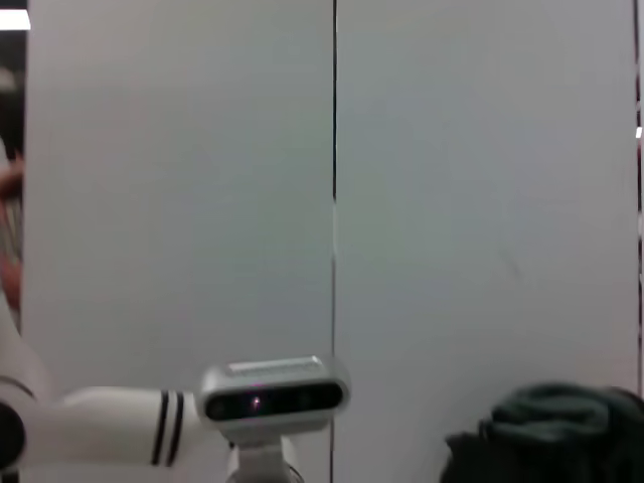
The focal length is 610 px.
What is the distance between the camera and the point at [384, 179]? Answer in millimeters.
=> 790mm
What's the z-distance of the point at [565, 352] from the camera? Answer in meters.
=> 0.778m
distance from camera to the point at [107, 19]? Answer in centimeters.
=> 79.1cm
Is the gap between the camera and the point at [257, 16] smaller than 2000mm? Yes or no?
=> yes
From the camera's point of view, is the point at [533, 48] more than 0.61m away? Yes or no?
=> yes
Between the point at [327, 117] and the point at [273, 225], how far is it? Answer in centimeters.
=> 15.9cm
